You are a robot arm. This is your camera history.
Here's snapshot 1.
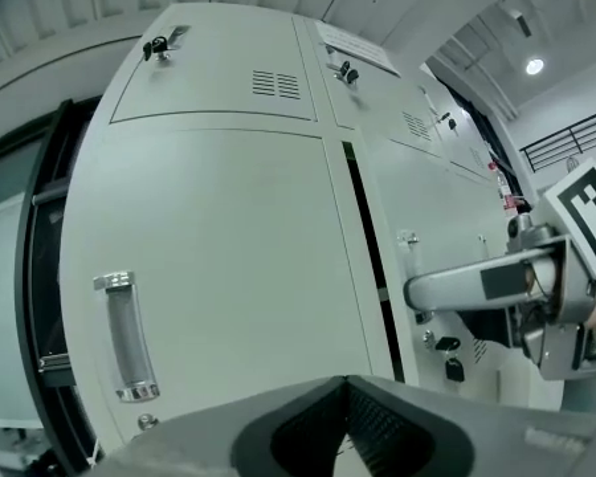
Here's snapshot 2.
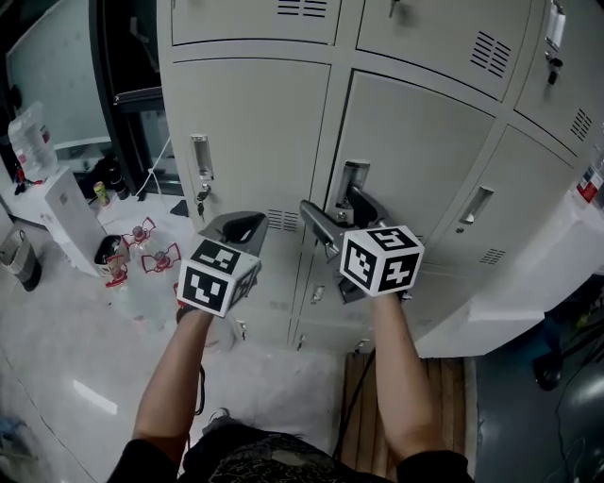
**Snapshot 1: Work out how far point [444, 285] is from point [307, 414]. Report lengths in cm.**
11.8

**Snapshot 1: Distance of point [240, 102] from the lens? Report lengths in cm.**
24.0

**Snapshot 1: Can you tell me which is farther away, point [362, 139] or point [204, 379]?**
point [362, 139]

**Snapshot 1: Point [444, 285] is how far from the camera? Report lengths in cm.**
11.2

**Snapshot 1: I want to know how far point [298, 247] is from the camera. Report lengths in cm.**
19.9

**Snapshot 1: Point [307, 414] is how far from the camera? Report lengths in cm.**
6.1

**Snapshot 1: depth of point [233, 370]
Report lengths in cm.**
14.7

